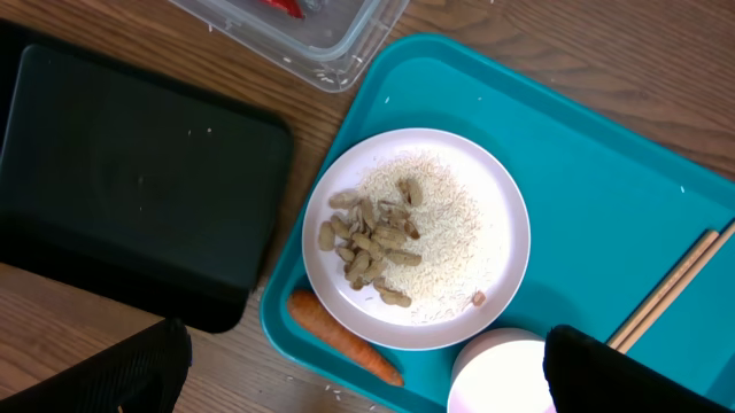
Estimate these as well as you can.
> How much reach is still needed along the approach axis to get level with the white plate @ (376, 320)? In m, please.
0.182 m
> Where does the white plate @ (376, 320) sit laterally compared with the fingertips? In m, please.
Right: 0.007 m
> Advance the TCP 0.4 m along its approach direction: would it remain short of the carrot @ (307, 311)? Answer yes or no.
No
> Quick one: lateral offset from the jaws to the teal tray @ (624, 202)? In m, please.
Right: 0.218 m
